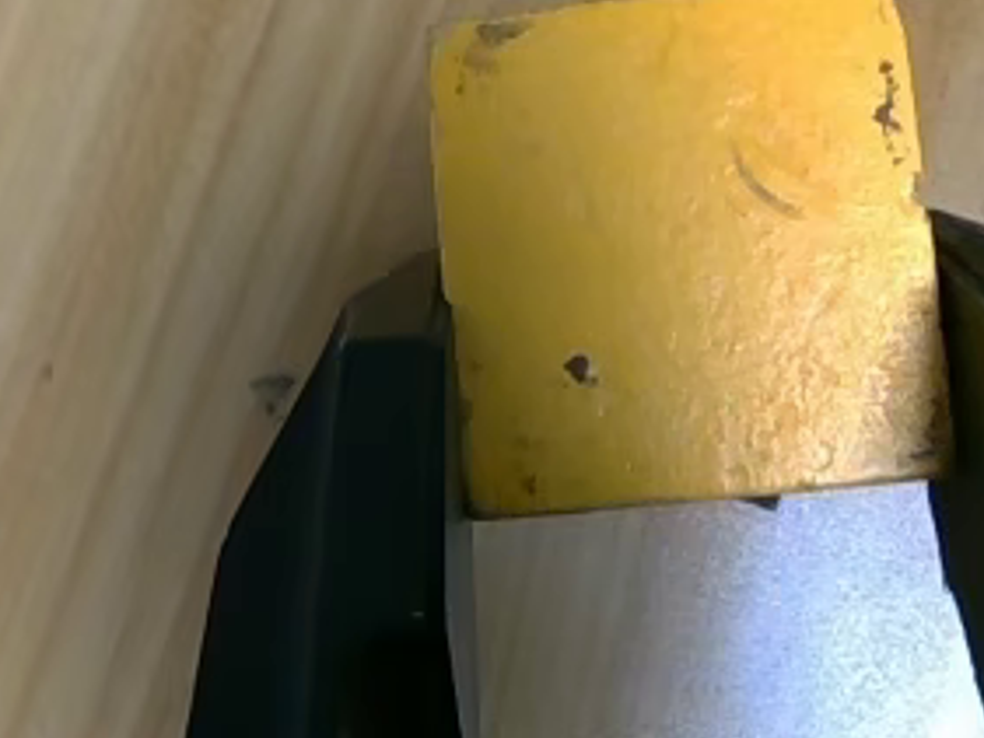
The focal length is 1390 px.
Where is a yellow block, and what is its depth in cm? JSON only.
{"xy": [684, 229], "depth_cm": 11.2}
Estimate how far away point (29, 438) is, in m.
0.226
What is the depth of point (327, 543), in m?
0.087
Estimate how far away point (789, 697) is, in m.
0.214
